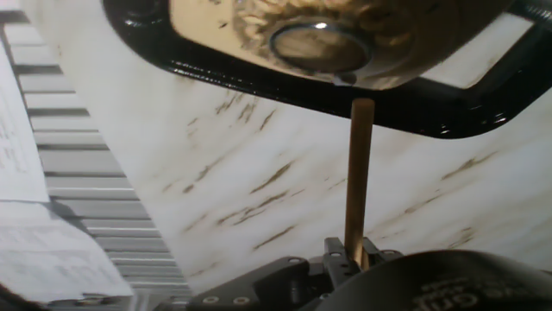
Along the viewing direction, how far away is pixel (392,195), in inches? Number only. 16.3
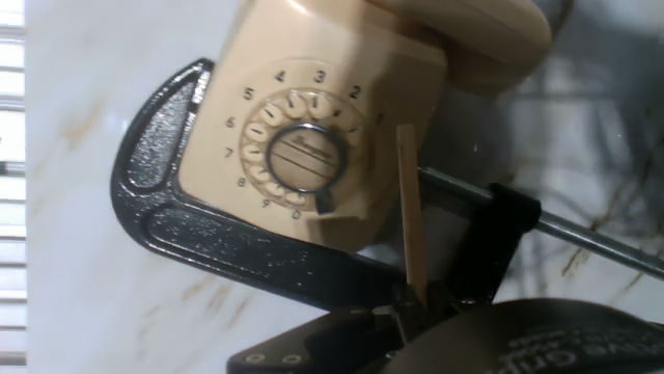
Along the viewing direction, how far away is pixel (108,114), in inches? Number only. 12.9
